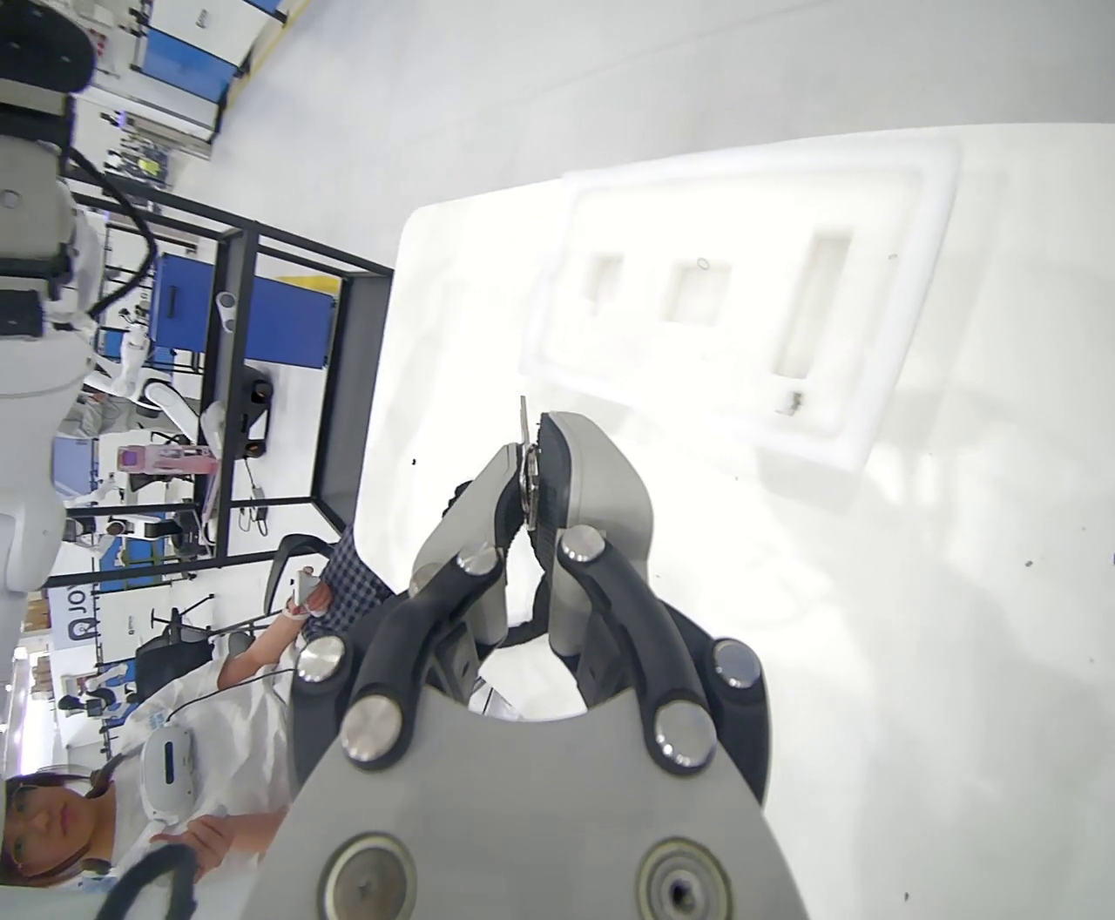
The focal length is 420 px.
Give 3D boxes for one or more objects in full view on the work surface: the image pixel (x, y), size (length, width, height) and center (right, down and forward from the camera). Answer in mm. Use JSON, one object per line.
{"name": "white foam tray", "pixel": [773, 297], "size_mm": [303, 212, 38], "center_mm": [113, -139, 334]}

